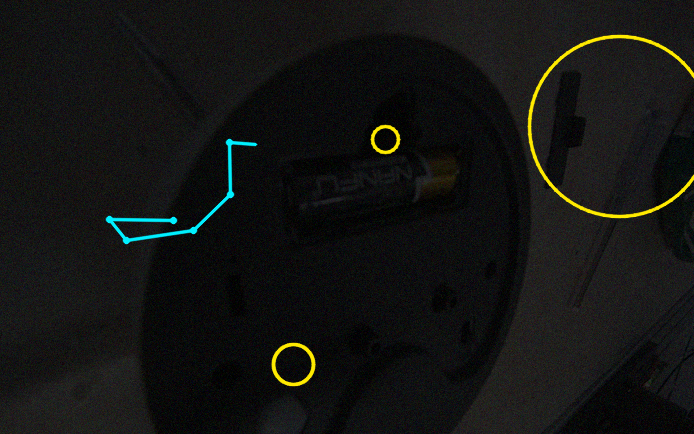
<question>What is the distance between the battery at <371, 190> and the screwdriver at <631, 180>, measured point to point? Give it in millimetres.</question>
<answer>About 271 mm apart.</answer>
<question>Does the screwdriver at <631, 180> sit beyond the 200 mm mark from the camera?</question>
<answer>Yes.</answer>
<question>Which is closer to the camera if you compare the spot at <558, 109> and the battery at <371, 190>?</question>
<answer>The closer one is the battery at <371, 190>.</answer>
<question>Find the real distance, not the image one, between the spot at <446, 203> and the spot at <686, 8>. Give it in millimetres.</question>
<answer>It's about 286 mm.</answer>
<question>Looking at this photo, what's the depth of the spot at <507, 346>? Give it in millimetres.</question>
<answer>Looks like 240 mm.</answer>
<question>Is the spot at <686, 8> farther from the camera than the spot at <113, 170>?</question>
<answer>Yes.</answer>
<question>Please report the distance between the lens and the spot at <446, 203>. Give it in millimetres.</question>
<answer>Its depth is about 100 mm.</answer>
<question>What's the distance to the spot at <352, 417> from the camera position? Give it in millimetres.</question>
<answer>90 mm or so.</answer>
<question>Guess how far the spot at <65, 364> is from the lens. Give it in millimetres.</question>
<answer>About 104 mm from the camera.</answer>
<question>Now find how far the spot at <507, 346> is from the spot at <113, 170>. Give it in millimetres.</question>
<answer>Looks like 231 mm.</answer>
